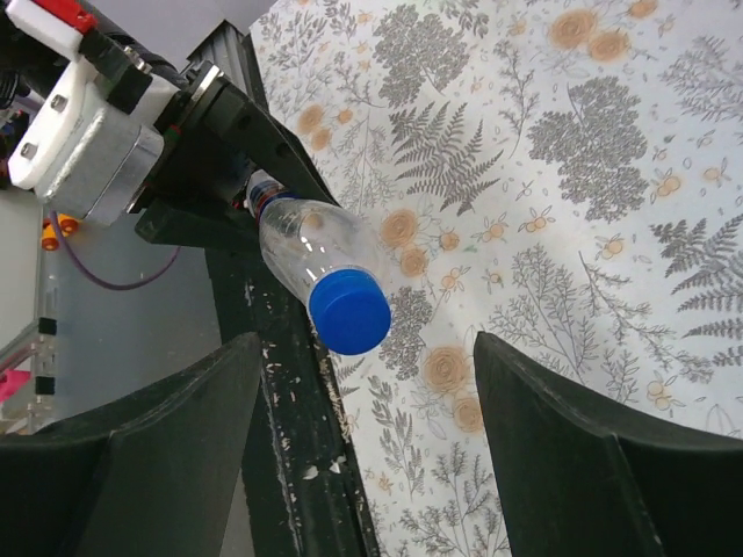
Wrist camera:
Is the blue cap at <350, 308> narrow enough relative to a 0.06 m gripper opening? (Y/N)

Y

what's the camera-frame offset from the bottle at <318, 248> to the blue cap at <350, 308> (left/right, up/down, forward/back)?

right 0.015 m / down 0.025 m / back 0.027 m

